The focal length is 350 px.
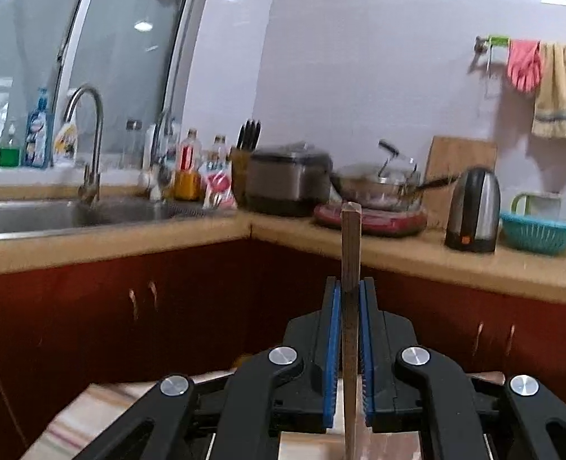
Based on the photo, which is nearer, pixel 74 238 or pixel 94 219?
pixel 74 238

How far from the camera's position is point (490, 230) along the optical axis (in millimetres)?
783

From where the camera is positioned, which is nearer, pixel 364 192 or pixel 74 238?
pixel 74 238

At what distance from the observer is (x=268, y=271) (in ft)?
3.336

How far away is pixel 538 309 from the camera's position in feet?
1.880

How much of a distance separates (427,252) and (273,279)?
44.4 cm

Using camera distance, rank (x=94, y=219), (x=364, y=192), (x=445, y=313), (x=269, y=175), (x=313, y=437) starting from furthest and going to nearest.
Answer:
(x=269, y=175), (x=364, y=192), (x=94, y=219), (x=445, y=313), (x=313, y=437)

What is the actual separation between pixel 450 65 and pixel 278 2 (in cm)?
103.3

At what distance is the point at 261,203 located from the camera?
1.154 meters

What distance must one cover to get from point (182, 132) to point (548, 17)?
1.529 metres

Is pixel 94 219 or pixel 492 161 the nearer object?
pixel 94 219

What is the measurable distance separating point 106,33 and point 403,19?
127.0 cm

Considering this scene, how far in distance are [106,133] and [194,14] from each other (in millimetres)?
666

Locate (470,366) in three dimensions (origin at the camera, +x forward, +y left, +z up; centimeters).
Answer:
(67.4, -41.6, -32.8)

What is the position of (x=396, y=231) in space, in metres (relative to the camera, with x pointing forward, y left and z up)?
(0.926, -0.311, -0.006)

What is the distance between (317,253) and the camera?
2.947 ft

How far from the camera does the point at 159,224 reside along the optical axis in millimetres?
835

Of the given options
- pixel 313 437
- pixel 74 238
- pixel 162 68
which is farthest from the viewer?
pixel 162 68

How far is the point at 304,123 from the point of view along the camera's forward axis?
1545mm

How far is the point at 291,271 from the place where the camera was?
3.168ft

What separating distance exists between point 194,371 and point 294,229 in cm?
50.5

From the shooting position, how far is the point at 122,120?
1322mm

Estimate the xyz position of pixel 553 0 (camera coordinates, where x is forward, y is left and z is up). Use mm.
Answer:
(797, -991, 880)
